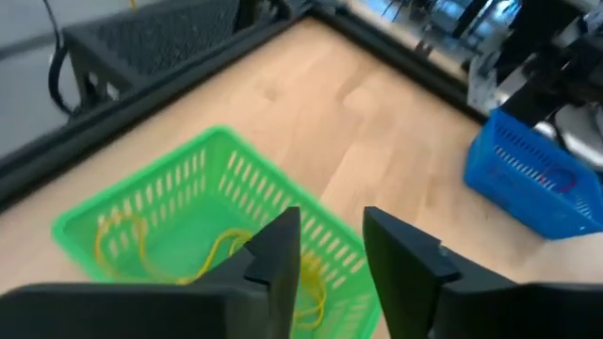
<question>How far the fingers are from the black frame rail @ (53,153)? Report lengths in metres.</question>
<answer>Distance is 0.19 m.</answer>
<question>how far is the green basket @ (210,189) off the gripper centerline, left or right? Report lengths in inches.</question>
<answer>Just about 3 in to the left.</answer>
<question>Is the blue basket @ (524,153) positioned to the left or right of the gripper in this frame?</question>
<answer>Right!</answer>
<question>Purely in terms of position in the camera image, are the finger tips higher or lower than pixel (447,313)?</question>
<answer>In the camera image, the finger tips appear higher than pixel (447,313).</answer>
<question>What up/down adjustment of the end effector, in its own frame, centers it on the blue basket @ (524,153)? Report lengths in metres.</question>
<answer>Go 0.06 m down.</answer>
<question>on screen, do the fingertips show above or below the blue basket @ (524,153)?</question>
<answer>In the image, the fingertips are below the blue basket @ (524,153).</answer>
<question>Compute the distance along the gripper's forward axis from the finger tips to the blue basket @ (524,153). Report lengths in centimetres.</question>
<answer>29 cm along the approach axis.</answer>
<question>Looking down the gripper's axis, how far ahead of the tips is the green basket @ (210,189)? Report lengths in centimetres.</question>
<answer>Approximately 11 cm.</answer>
